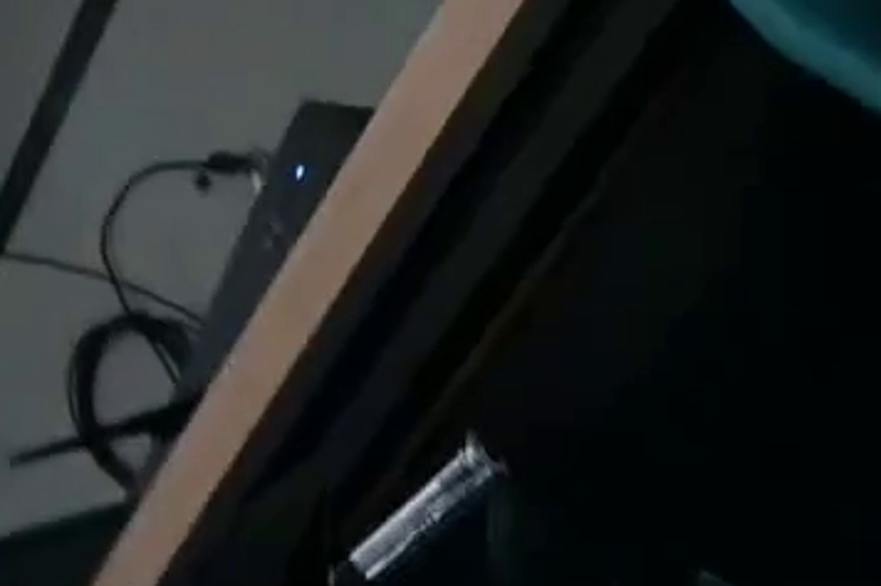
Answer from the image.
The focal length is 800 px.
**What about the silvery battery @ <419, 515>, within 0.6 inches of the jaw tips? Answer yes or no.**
No

